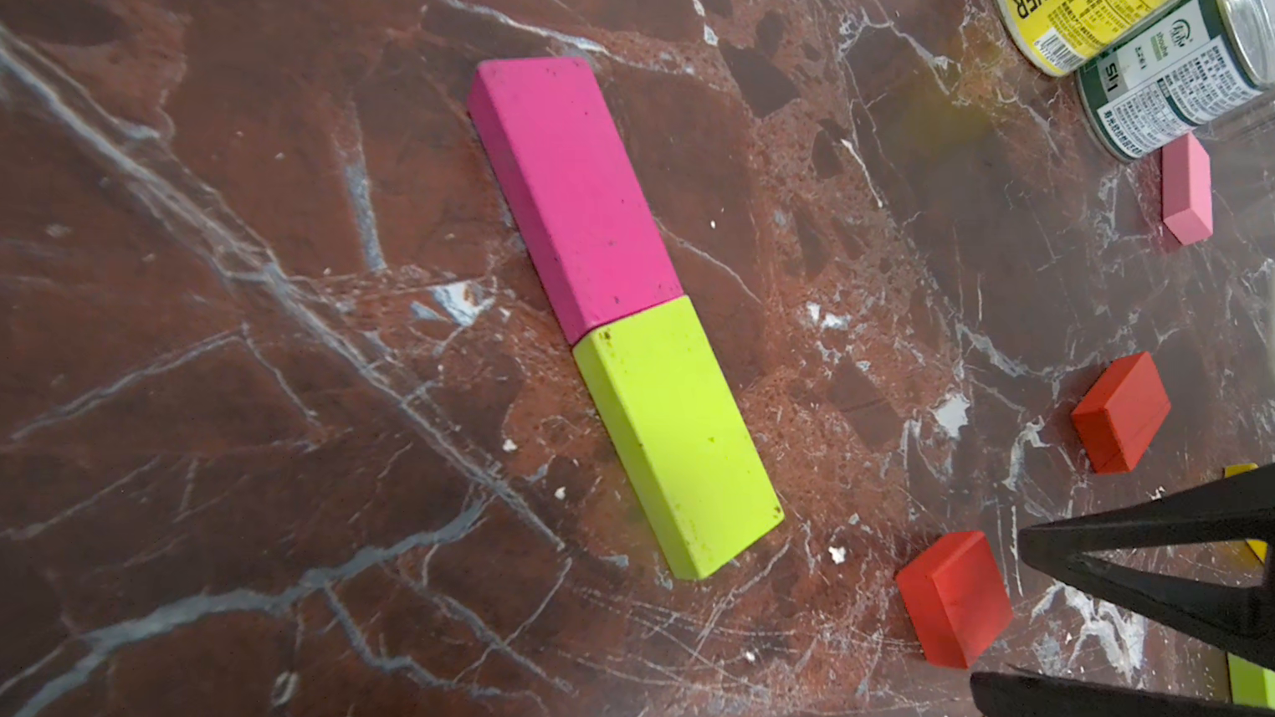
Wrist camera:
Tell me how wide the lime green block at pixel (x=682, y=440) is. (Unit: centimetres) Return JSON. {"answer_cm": 3.1}
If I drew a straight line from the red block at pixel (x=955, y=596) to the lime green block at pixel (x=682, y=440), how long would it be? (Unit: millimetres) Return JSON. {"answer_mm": 103}
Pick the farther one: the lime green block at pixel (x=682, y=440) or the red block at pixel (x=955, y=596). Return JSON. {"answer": "red block"}
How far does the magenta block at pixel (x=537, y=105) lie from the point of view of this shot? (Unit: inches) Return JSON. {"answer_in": 5.1}
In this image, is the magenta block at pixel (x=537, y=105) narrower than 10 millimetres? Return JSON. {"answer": false}
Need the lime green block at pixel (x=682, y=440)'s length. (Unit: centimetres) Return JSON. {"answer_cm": 5.9}
